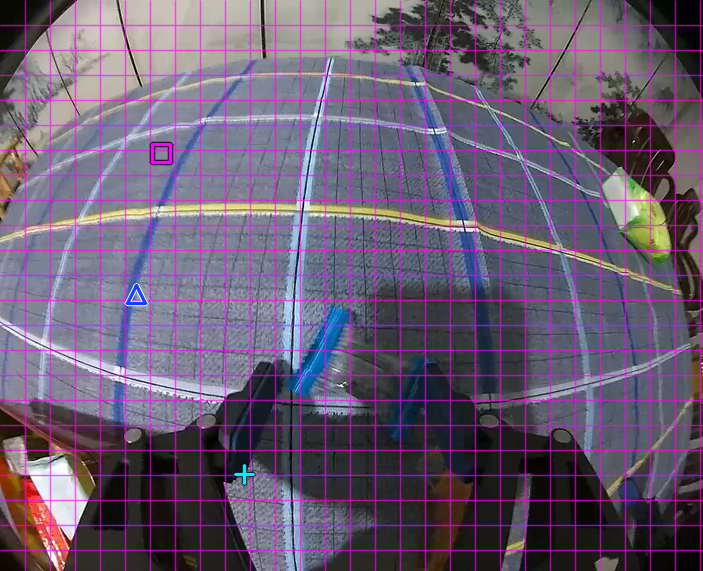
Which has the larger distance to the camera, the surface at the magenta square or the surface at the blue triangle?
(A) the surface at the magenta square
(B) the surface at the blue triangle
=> (A) the surface at the magenta square
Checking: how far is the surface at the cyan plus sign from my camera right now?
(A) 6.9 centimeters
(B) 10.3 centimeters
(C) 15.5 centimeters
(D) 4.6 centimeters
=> (B) 10.3 centimeters
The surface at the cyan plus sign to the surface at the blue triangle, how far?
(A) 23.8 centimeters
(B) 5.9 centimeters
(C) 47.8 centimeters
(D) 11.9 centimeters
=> (D) 11.9 centimeters
